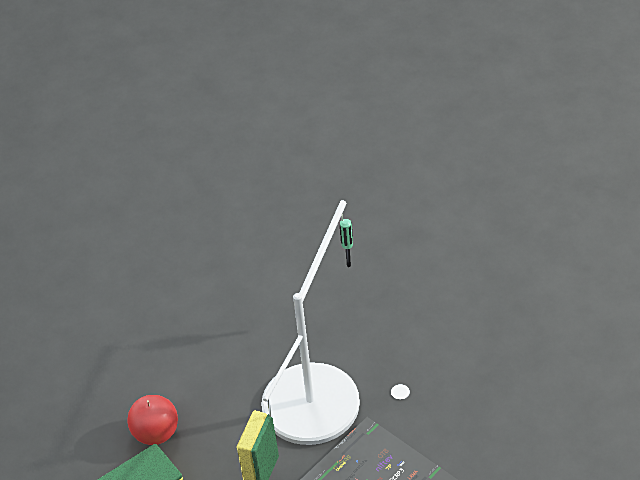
distance from the screwdriver near (x=346, y=238) to the spot at (x=591, y=253) is roughly 0.40 meters
In this image, the depth of the screwdriver near (x=346, y=238) is roughly 1.85 meters.
Out of the spot at (x=250, y=93) and the sponge near (x=258, y=447), closest to the camera is the sponge near (x=258, y=447).
In this image, the depth of the spot at (x=544, y=350) is roughly 1.92 meters.
The range from the camera to the spot at (x=114, y=479) is 1.79 meters.
Straight-line distance, the spot at (x=114, y=479) to the sponge near (x=258, y=447): 0.22 meters.
The spot at (x=95, y=230) is at a depth of 2.13 meters.
